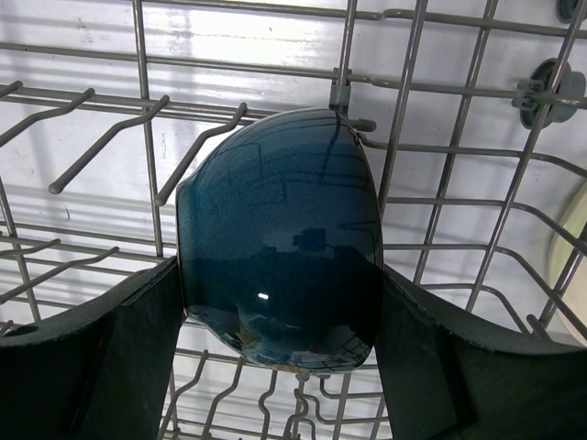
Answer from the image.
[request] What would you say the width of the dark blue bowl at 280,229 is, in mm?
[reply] Somewhere near 75 millimeters.
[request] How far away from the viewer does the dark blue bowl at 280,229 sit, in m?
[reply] Roughly 0.120 meters.
